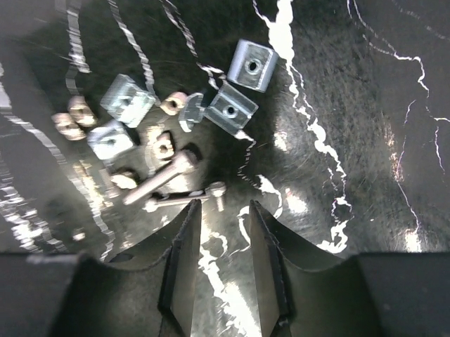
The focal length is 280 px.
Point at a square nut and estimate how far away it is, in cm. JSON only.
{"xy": [254, 62], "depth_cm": 12.9}
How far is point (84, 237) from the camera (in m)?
0.18
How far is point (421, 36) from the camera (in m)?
0.13
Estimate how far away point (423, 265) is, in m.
0.03
